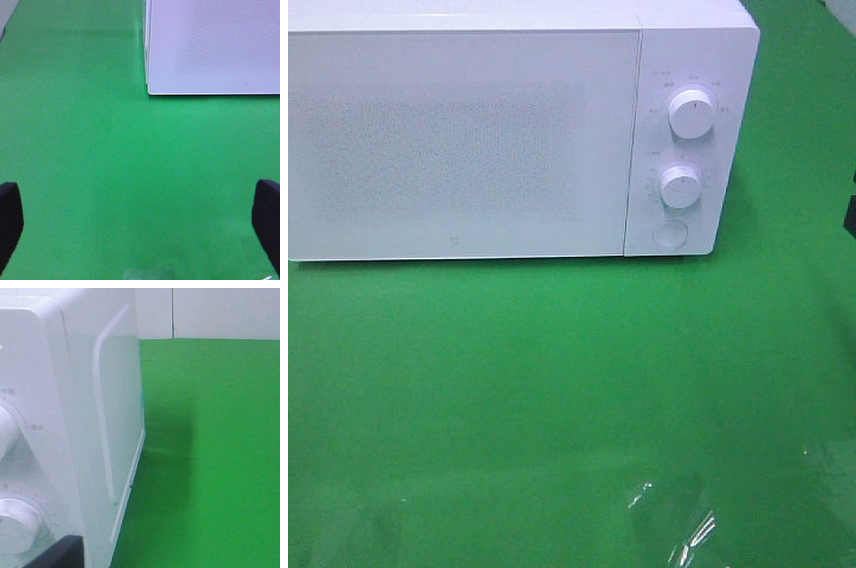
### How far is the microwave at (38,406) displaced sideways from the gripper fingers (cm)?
left 9.2cm

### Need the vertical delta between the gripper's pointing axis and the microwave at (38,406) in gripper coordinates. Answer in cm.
up 1.9cm

